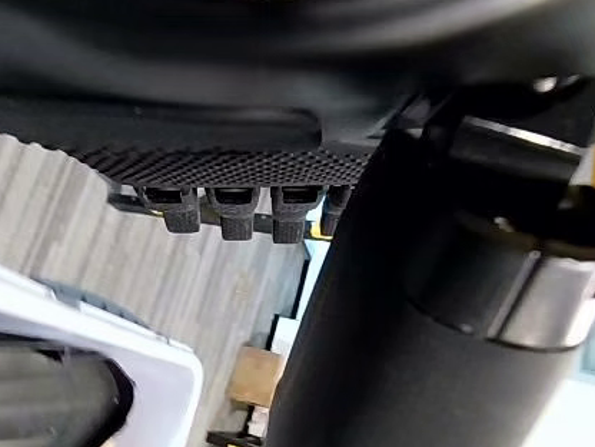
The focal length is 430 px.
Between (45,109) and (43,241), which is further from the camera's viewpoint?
(43,241)

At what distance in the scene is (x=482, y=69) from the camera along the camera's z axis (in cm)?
4.8

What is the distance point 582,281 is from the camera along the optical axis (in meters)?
0.050

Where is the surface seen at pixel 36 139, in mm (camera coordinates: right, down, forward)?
(-40, -13, 65)

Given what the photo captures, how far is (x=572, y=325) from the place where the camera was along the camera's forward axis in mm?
53

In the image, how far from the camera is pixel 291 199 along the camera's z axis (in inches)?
5.75

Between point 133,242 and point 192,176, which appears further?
point 133,242

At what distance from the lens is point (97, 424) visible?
17.68 inches

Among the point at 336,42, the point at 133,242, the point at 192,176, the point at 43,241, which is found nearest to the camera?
the point at 336,42

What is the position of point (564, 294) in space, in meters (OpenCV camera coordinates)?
(0.030, 0.008, 0.050)

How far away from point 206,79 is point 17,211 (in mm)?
902

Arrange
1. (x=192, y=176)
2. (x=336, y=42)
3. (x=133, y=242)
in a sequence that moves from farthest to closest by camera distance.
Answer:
(x=133, y=242) > (x=192, y=176) > (x=336, y=42)

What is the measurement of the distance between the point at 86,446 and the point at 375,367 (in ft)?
1.643

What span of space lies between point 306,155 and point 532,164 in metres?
0.041

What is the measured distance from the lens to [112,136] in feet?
0.205

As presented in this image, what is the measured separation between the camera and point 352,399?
6.0 cm

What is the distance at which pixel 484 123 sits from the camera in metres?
0.052

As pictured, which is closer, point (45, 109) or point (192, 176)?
point (45, 109)

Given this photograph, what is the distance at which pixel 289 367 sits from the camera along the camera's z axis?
0.073 meters

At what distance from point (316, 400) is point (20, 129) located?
59mm

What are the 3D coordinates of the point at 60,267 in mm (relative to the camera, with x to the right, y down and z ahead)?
(-517, 95, 907)

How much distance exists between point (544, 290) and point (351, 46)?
0.034m

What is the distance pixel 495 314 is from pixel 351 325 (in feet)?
0.058
